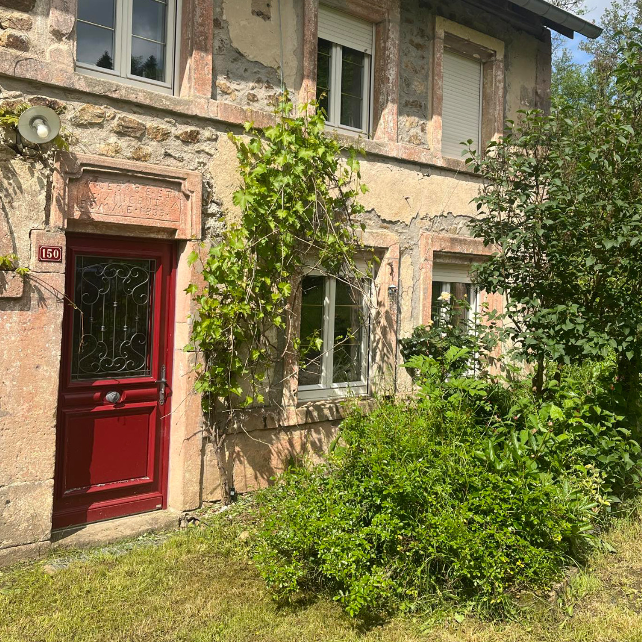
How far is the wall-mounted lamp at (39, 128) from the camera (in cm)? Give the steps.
Edge pixels: (17, 125), (60, 125)
Real size ≈ 27.7 cm
Size in the image = 60 - 17 = 43 px
Focal length ≈ 710 px
Depth = focal length · real size / size in the image = 710 · 27.7 / 43 = 457.4 cm
